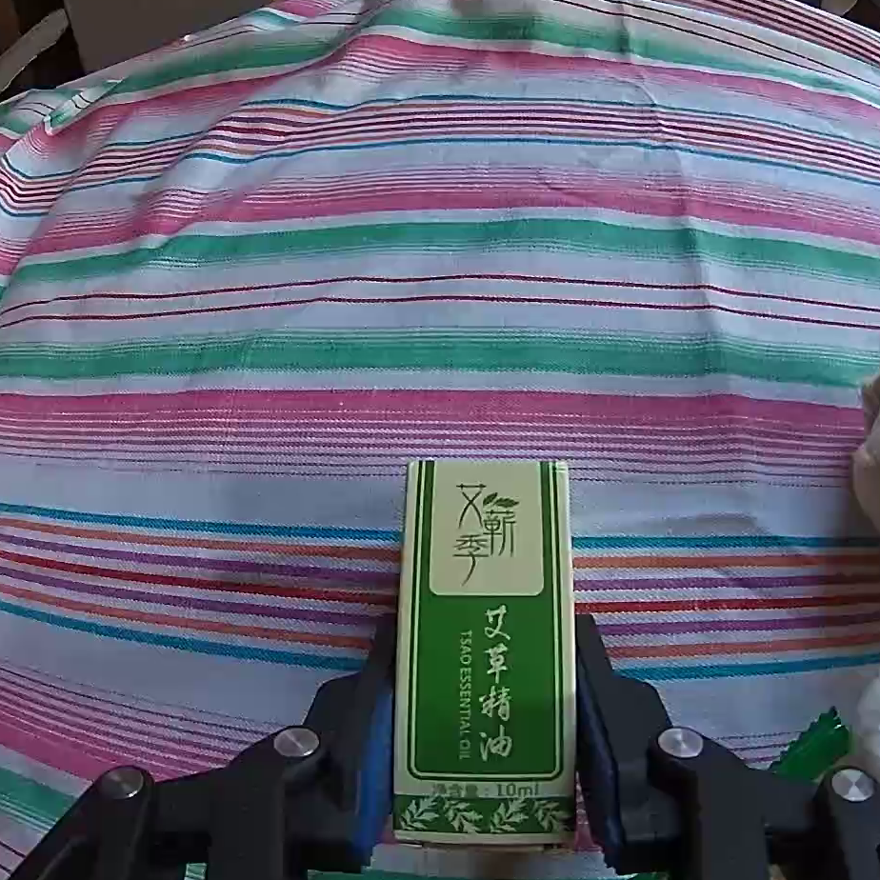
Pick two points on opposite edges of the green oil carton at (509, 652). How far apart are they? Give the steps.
True span: about 3.0 cm
Edges: (395, 650), (574, 654)
Apparent span = sqrt((574 - 395)^2 + (654 - 650)^2) = 179 px
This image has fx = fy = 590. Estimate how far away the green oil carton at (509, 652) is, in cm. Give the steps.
Depth = focal length * true span / apparent span = 590 * 3.0 / 179 = 9.9 cm
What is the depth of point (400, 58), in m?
0.205
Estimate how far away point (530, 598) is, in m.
0.098
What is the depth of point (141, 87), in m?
0.218
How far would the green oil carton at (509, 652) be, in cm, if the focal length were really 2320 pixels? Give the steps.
Depth = focal length * true span / apparent span = 2320 * 3.0 / 179 = 38.9 cm
